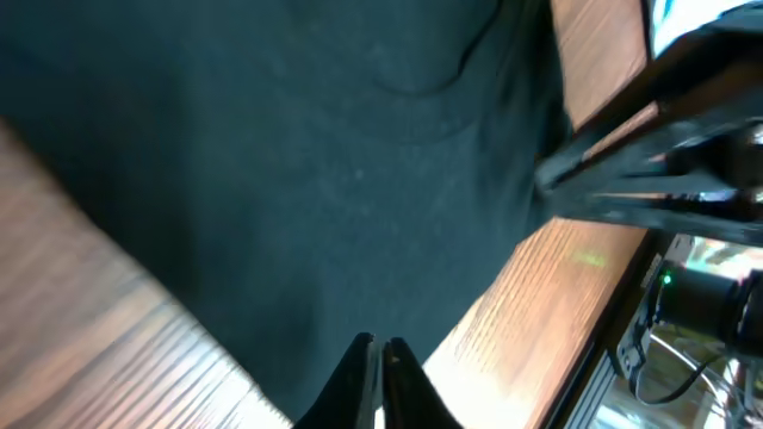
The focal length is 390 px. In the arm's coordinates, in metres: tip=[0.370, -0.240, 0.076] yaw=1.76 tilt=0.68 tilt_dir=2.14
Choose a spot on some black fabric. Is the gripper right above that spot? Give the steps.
Black fabric: pixel (292, 142)
Spot straight below the gripper: (255, 257)
Offset right in the picture ≈ 0.019 m
Offset up in the picture ≈ 0.048 m
Picture right, in the arm's axes = (cos(yaw), sin(yaw)) = (cos(1.76), sin(1.76)) = (-0.188, 0.982)
Picture up, in the arm's axes = (-sin(yaw), cos(yaw)) = (-0.982, -0.188)
Move = offset right × picture right + offset up × picture up = 0.019 × (-0.188, 0.982) + 0.048 × (-0.982, -0.188) = (-0.051, 0.010) m
New position = tip + move = (0.370, -0.240) + (-0.051, 0.010) = (0.319, -0.230) m
Distance to move = √((-0.051)² + 0.010²) = 0.052 m
Lined up (within 0.02 m)? 0.052 ≥ 0.02, so no
